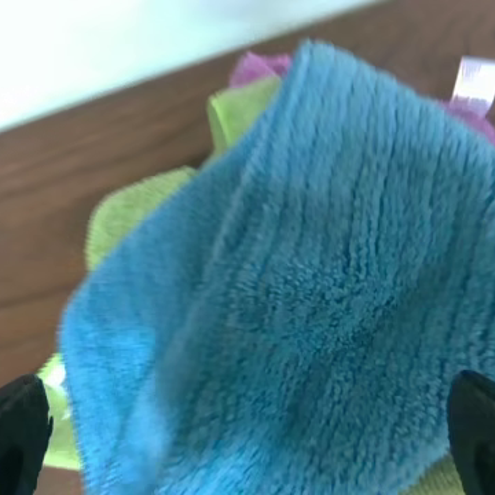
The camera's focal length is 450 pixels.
### In photo terms, if a rope tied to the tag seen at (480, 70) is pulled rightwards, does the tag seen at (480, 70) move toward the centre or away from the centre?
Away from the centre

### To bring the tag seen at (480, 70) within the gripper's grasp, should the gripper travel toward the camera image's left side?
No

